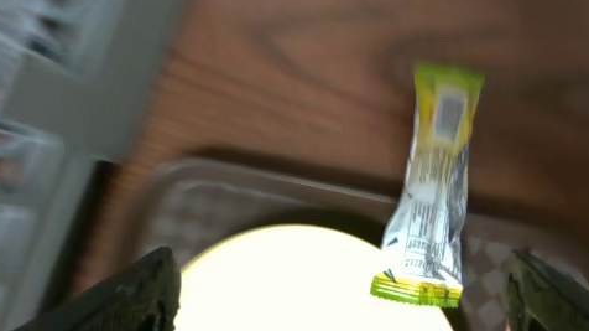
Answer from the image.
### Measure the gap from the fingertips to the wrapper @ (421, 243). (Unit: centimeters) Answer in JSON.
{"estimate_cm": 12.3}

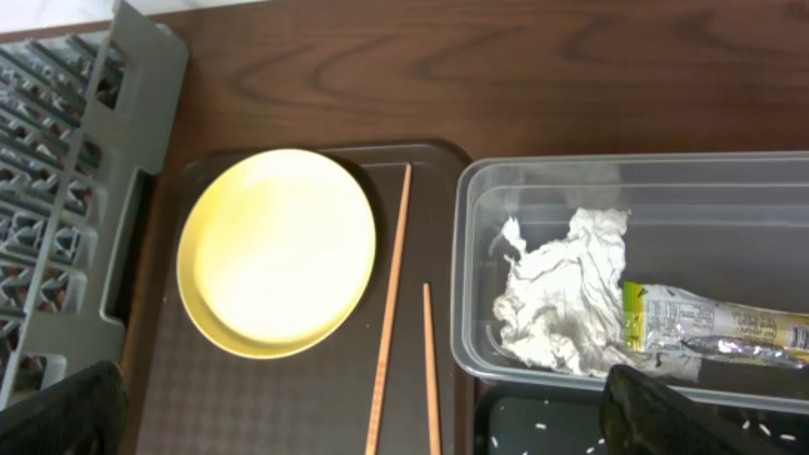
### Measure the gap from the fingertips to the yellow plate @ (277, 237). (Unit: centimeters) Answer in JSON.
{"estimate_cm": 34.8}

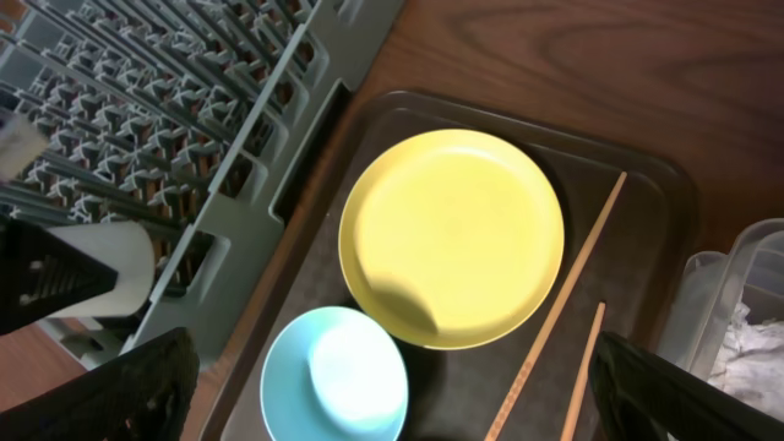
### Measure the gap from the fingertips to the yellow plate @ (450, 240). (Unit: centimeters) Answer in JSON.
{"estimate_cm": 25.4}

